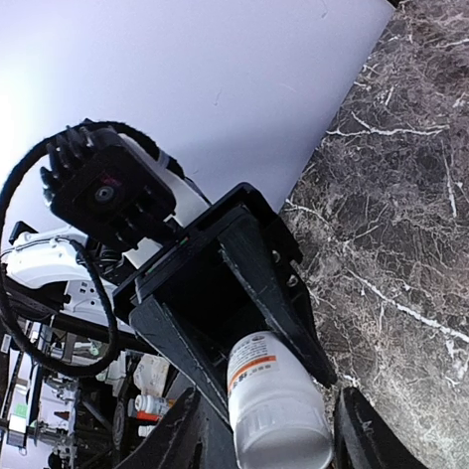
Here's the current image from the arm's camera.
The image puts the white bottle at (276, 404) at a depth of 9.1cm.
